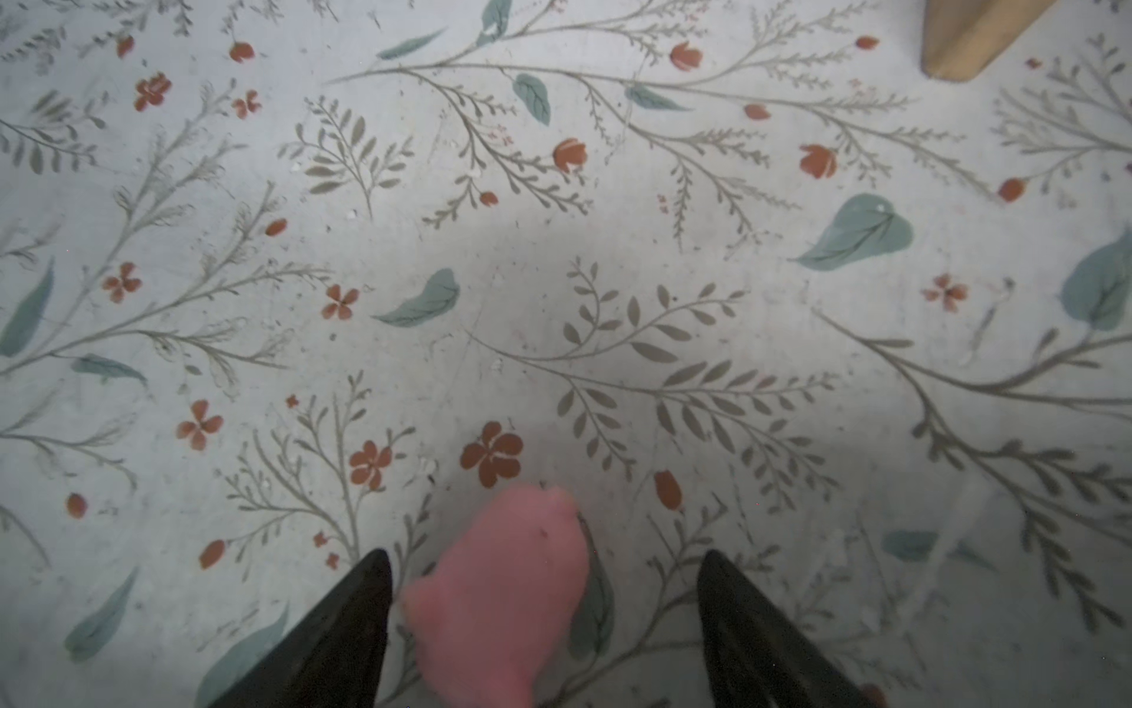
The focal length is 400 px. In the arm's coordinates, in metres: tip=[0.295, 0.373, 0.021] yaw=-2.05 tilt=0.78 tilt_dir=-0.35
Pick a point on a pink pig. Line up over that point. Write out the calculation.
Pink pig: at (489, 613)
Spot straight below the gripper: (541, 570)
Gap right in the picture ≈ -0.008 m
Gap up in the picture ≈ -0.005 m
Picture right, in the arm's axes = (cos(yaw), sin(yaw)) = (cos(-2.05), sin(-2.05)) = (-0.461, -0.887)
Picture up, in the arm's axes = (-sin(yaw), cos(yaw)) = (0.887, -0.461)
Move = gap right × picture right + gap up × picture up = -0.008 × (-0.461, -0.887) + (-0.005) × (0.887, -0.461) = (-0.001, 0.009) m
New position = tip + move = (0.295, 0.373) + (-0.001, 0.009) = (0.294, 0.382) m
Distance to move = √((-0.001)² + 0.009²) = 0.009 m
Lined up before moving (within 0.02 m)? 0.009 < 0.02, so yes
